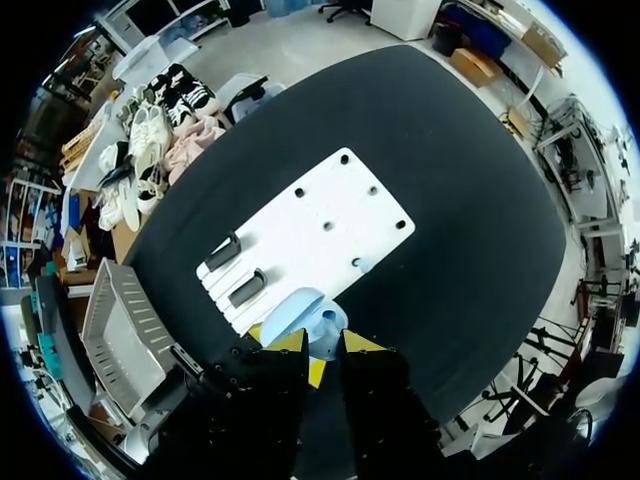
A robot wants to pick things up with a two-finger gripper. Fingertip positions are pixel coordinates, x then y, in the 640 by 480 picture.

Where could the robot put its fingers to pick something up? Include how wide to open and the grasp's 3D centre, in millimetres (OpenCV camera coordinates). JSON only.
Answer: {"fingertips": [[221, 242], [237, 265]], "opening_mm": 43, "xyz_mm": [-135, 4, 277]}

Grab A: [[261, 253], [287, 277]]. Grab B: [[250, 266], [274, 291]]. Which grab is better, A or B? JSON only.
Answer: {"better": "B", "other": "slips"}

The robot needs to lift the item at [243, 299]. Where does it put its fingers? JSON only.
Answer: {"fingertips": [[243, 275], [262, 300]]}

